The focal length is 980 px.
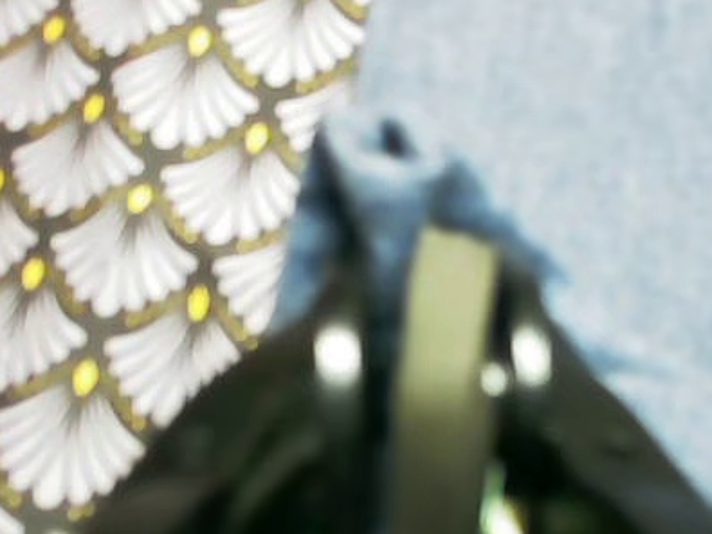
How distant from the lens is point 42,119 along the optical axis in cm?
23.7

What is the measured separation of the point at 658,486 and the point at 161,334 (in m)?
0.141

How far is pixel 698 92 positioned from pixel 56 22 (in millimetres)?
151

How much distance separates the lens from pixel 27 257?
0.729ft

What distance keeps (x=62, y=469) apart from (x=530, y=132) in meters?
0.118

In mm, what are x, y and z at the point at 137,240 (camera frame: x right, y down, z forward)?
(-47, -5, 216)

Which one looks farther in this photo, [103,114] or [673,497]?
[103,114]

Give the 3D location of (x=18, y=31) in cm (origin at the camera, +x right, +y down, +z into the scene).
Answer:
(-8.2, -5.7, 25.0)

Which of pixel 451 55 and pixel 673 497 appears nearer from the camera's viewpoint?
pixel 673 497

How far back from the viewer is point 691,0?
0.681 feet

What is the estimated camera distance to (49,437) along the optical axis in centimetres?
20.2

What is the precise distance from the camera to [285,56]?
22.7 cm

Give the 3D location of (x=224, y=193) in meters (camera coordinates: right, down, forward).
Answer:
(-0.028, -0.015, 0.216)

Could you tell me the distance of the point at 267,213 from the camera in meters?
0.211

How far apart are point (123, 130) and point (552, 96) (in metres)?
0.096

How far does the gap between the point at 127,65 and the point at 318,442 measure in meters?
0.166

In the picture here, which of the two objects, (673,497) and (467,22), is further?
(467,22)

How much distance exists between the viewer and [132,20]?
24.2 cm

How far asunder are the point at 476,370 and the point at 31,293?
145 mm

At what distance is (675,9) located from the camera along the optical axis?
208 millimetres

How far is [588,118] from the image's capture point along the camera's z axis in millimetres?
203
